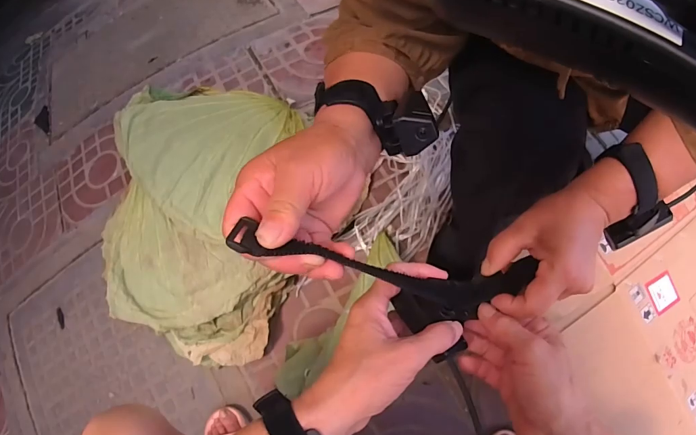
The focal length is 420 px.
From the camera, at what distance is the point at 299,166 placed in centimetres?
26.4

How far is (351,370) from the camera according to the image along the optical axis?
251mm

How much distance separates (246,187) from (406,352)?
14.9 cm

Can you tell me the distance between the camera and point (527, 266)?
312mm

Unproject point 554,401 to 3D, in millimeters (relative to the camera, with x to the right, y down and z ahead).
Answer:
(140, 121, 236)

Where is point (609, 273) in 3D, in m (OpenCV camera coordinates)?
(0.342, 0.062, 0.468)

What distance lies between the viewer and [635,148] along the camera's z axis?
0.917ft

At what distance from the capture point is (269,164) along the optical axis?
10.56 inches

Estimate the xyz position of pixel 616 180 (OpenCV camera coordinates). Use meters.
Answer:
(0.210, -0.039, 0.282)

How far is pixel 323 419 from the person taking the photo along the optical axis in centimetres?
23.6

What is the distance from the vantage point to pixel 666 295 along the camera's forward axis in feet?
1.49

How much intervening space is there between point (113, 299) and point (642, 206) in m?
0.87

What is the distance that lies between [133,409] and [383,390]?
0.22 meters

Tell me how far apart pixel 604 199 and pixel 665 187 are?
64 millimetres

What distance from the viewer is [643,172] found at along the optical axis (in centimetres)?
27.5

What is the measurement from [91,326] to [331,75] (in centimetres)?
79.9

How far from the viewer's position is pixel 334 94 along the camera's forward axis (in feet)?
1.06
